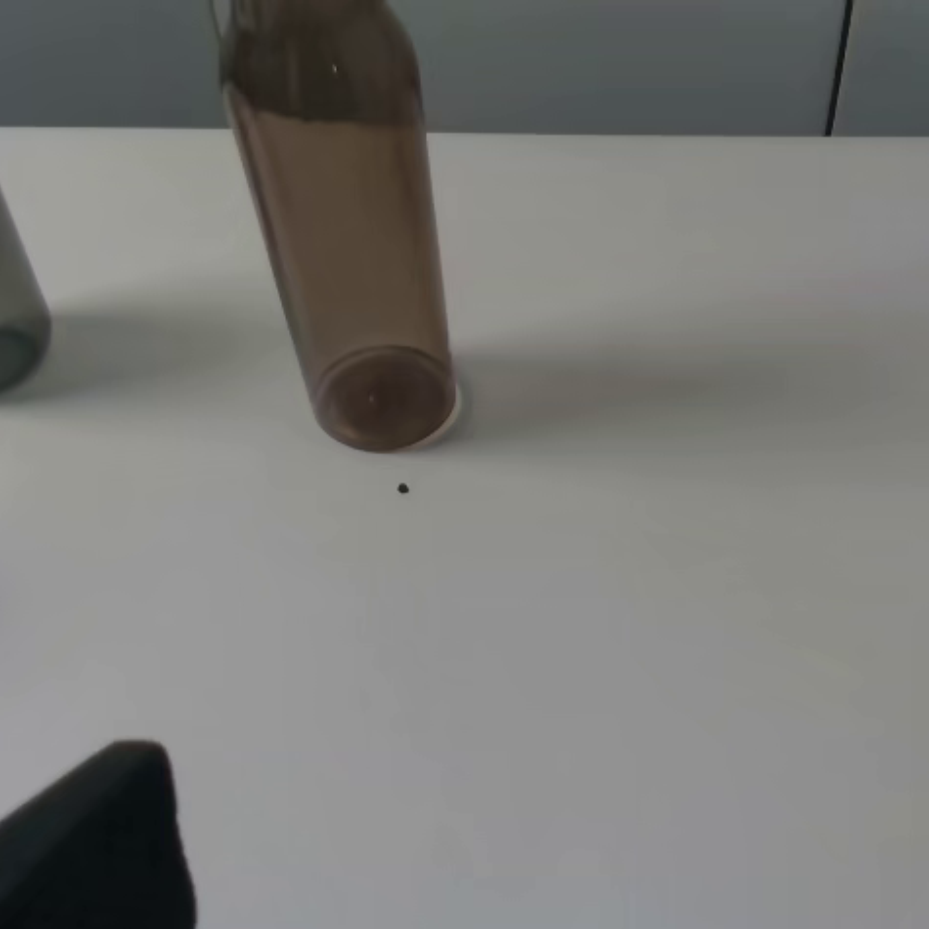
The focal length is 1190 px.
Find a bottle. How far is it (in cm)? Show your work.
Pixel: (347, 235)
Endpoints: (262, 231), (433, 211)
Size in the image = √((433 - 262)² + (231 - 211)²) = 172 px
Physical size ≈ 5.9 cm
Depth = focal length · physical size / size in the image = 1190 · 5.9 / 172 = 40.8 cm
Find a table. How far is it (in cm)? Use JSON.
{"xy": [795, 491], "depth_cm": 49.4}
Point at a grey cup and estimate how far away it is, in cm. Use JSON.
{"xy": [2, 284], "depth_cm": 49.2}
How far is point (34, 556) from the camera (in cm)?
45.8
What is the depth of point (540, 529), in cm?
47.5
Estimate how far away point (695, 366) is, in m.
0.540
